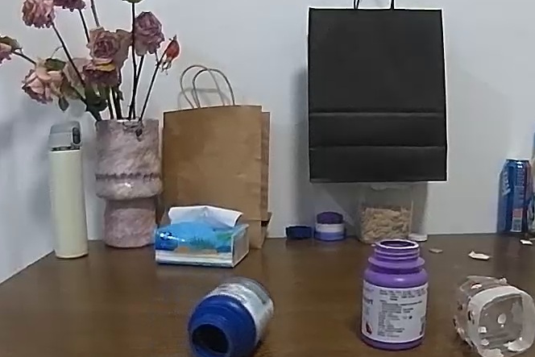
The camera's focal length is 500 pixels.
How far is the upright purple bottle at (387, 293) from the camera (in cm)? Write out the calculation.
Physical span ≈ 6.3 cm
Endpoints: (362, 293), (427, 295)
Span in the image = √((427 - 362)² + (295 - 293)²) = 65 px
Depth = focal length × physical span / span in the image = 500 × 6.3 / 65 = 48.5 cm
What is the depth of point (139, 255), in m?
0.82
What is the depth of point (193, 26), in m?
0.93
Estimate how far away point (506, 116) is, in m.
1.04
